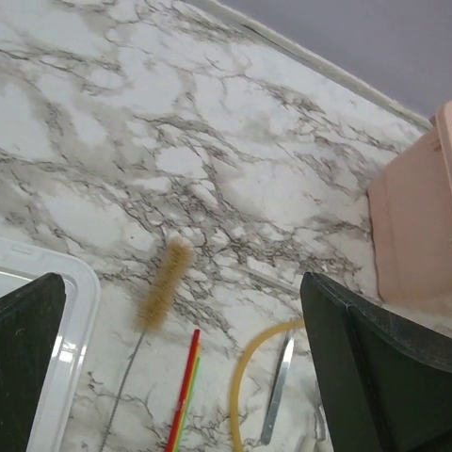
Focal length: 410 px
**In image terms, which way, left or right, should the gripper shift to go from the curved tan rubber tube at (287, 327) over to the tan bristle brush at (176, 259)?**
left

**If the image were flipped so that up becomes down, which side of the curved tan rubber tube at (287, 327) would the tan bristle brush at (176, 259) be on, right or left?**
left

